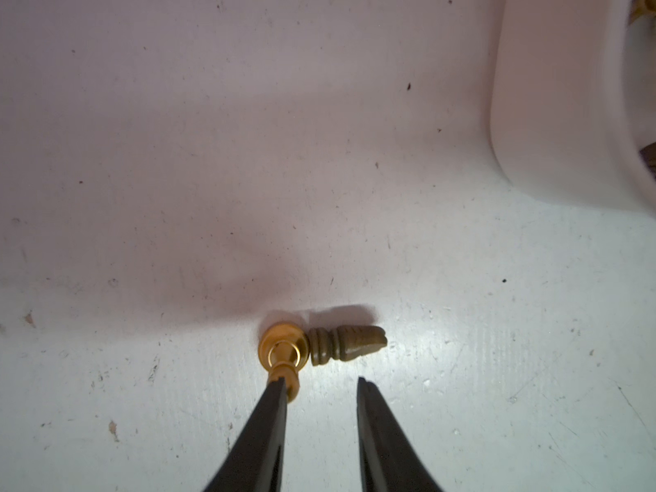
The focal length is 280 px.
Checking: how far is the point at (x=87, y=310) from my camera right now?
Answer: 0.124m
How much distance separates the camera from the point at (x=201, y=237)?
Answer: 0.127m
what depth is the point at (x=192, y=256) at
Answer: 0.128m
What's the depth to the point at (x=158, y=463)?
Answer: 0.139m
